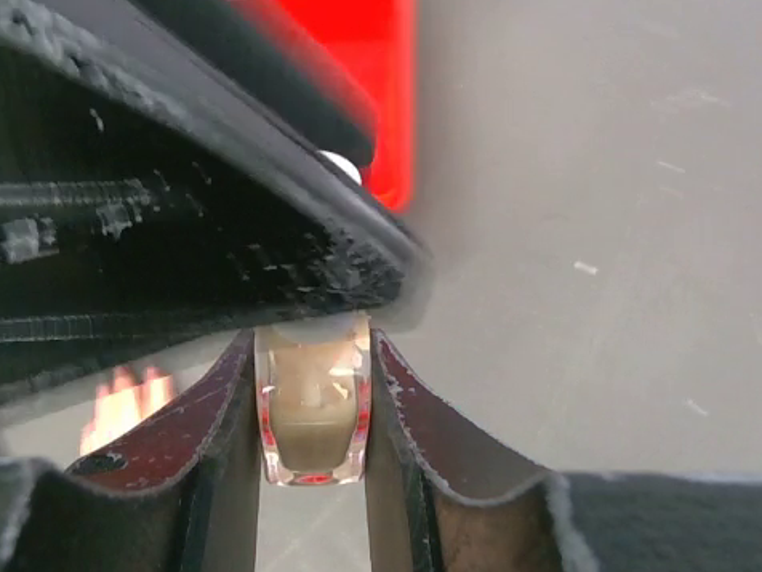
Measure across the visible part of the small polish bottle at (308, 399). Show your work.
True size ≈ 1.9 cm
Opposite edges: (258, 402), (370, 397)
Size in pixels = √((370 - 258)² + (402 - 397)²) = 112 px
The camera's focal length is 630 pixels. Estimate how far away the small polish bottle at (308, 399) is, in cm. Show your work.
Depth = focal length · true size / size in pixels = 630 · 1.9 / 112 = 10.7 cm
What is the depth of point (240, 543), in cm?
9.5
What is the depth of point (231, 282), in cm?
8.2
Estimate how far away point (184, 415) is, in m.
0.09
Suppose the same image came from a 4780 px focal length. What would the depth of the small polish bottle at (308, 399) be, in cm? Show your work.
Depth = focal length · true size / size in pixels = 4780 · 1.9 / 112 = 81.1 cm
